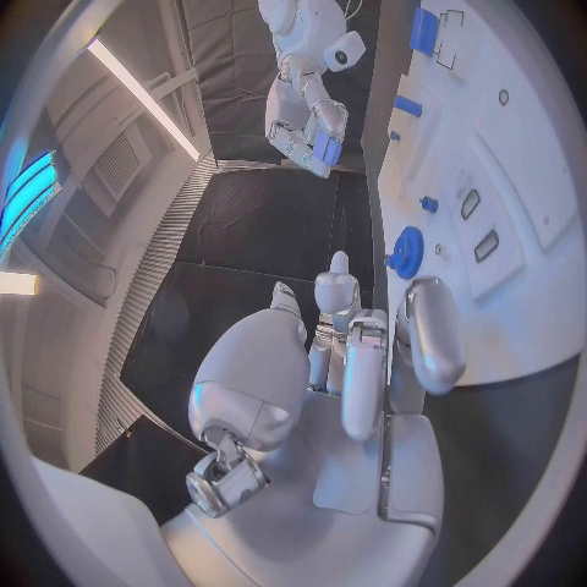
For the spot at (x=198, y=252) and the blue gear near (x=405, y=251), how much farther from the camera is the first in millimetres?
742 millimetres
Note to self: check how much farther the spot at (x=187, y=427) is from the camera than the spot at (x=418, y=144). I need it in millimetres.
414 millimetres
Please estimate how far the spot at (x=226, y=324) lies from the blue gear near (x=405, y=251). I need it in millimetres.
765 millimetres
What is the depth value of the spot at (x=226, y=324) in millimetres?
761 millimetres
